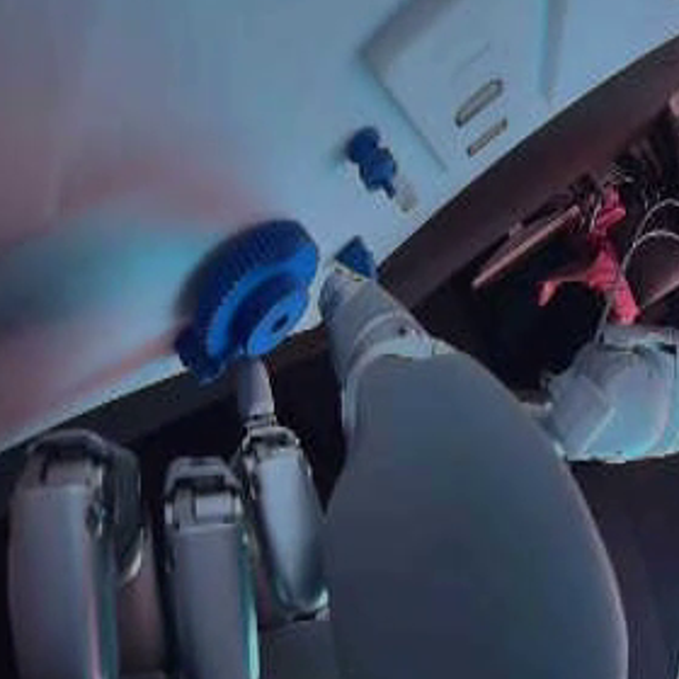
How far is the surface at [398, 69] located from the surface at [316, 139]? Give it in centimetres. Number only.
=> 3.2
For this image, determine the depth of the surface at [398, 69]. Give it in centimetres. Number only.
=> 8.4
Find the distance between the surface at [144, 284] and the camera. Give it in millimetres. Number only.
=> 104
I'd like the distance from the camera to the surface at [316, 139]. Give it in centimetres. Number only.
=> 10.3
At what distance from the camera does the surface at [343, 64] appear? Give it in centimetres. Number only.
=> 8.1
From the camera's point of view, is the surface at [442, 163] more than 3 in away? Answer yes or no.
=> yes
